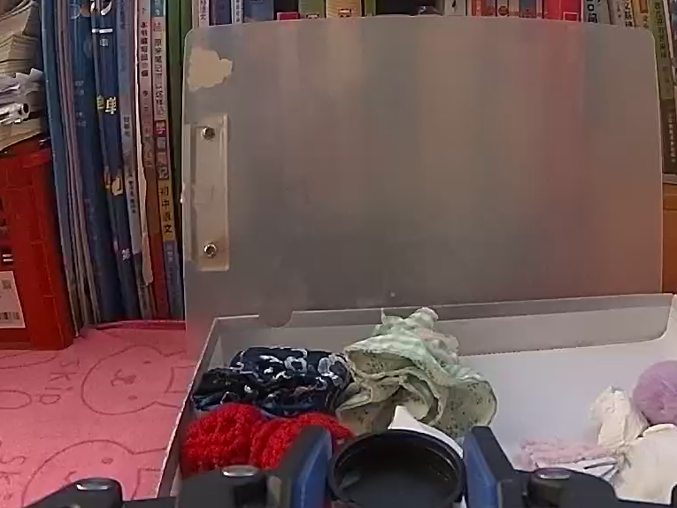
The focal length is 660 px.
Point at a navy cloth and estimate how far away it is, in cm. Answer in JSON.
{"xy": [276, 379], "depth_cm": 29.5}
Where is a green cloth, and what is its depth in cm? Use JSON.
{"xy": [418, 379], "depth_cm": 31.1}
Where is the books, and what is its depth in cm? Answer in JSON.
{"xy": [117, 104], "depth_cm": 38.8}
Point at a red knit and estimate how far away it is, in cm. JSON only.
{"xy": [232, 436], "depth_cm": 26.8}
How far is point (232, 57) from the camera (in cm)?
39.7
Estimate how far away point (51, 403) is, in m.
0.35
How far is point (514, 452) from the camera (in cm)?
31.5
